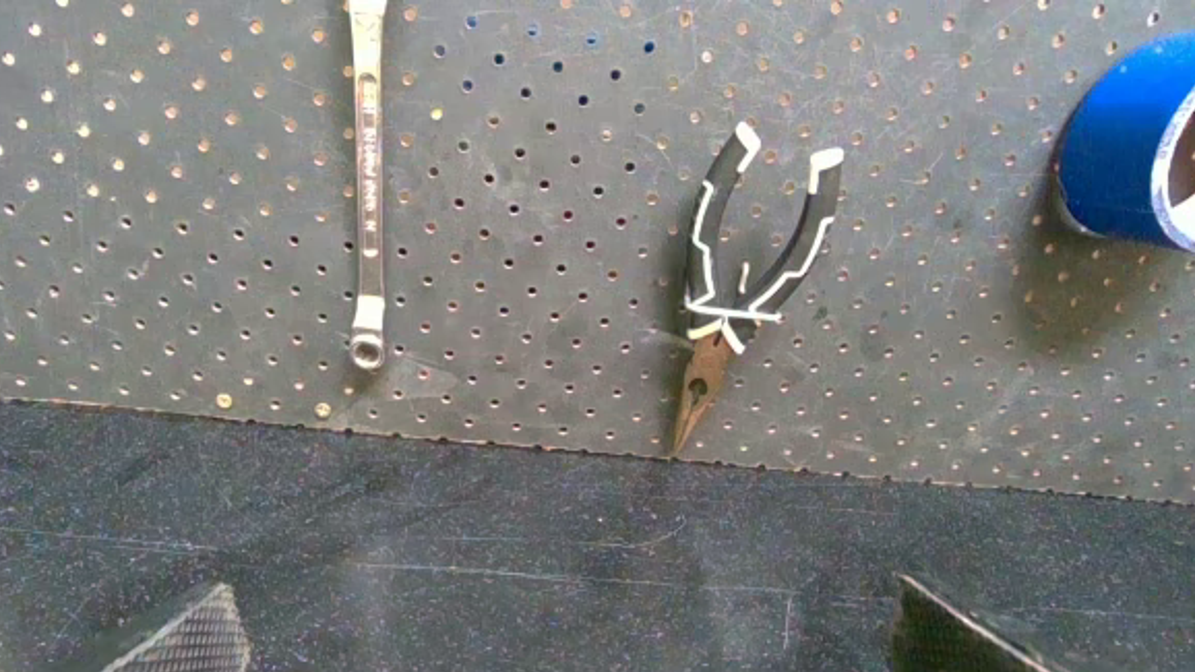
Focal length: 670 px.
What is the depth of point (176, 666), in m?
0.080
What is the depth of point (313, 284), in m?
0.334
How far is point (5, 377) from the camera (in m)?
0.351
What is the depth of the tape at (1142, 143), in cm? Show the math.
True size: about 8.5 cm
Opposite edges: (1138, 48), (1138, 240)
Apparent size = 240 - 48 = 192 px
Depth = focal length * true size / apparent size = 670 * 8.5 / 192 = 29.7 cm
